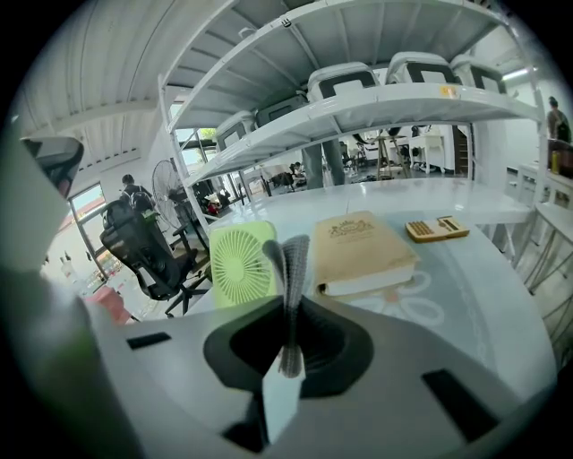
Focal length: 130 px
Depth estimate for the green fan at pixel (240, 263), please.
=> around 18.2 centimetres
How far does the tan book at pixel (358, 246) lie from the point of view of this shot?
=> around 21.9 centimetres
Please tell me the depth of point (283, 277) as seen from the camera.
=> around 10.0 centimetres
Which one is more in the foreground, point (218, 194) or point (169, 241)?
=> point (169, 241)
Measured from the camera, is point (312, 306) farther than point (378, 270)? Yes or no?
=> no
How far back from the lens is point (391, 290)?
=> around 16.6 centimetres
